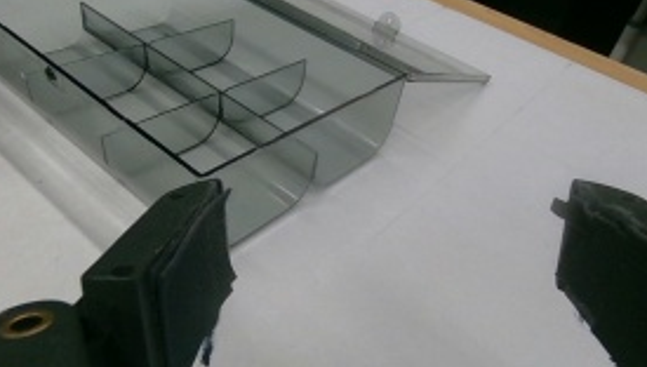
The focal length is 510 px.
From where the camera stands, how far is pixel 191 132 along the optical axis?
0.839 ft

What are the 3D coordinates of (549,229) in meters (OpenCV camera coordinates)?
(0.109, 0.022, 0.241)

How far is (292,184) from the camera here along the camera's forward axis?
0.216m

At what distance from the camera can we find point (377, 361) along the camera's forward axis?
0.574 ft

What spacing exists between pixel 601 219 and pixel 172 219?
0.071m

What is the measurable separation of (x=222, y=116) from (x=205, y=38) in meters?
0.073

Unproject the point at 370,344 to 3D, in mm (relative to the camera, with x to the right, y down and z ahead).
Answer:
(17, 57, 179)

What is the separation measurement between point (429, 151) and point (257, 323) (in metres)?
0.142

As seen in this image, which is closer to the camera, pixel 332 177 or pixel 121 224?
pixel 121 224

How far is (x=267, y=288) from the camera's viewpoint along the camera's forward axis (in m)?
0.193

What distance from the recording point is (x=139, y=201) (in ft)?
0.718

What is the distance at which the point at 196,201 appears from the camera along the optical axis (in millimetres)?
89

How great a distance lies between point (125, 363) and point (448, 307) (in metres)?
0.150

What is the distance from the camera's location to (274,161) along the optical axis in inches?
7.67

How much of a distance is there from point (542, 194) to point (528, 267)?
0.057 meters

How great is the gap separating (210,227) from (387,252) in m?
0.136

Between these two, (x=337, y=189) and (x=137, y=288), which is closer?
(x=137, y=288)

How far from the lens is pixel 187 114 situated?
264mm

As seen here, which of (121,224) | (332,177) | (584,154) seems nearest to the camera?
(121,224)

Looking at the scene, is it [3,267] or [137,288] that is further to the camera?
[3,267]

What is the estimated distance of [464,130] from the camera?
299mm

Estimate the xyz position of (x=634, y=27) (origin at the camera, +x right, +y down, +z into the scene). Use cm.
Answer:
(90.9, -45.9, 144.8)

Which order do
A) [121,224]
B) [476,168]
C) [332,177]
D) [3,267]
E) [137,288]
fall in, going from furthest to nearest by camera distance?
[476,168]
[332,177]
[121,224]
[3,267]
[137,288]
